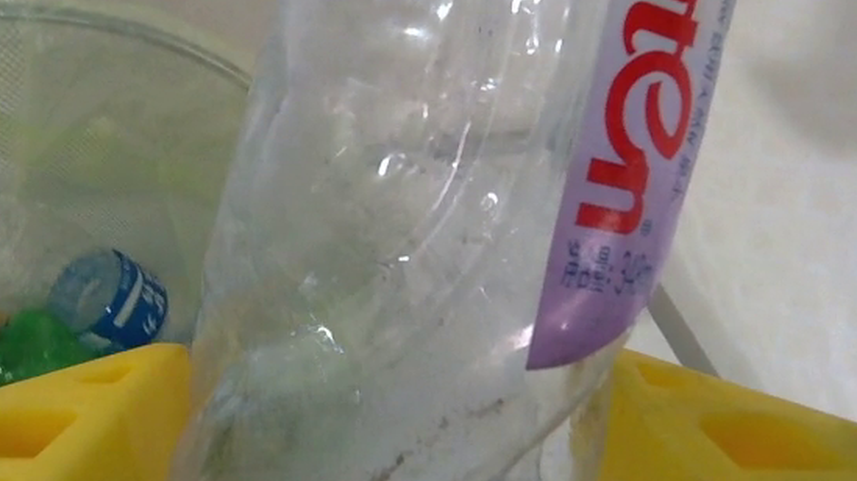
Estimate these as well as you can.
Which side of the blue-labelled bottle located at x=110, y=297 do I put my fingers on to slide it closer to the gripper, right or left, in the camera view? left
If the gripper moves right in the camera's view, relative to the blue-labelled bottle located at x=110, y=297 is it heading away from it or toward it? away from it
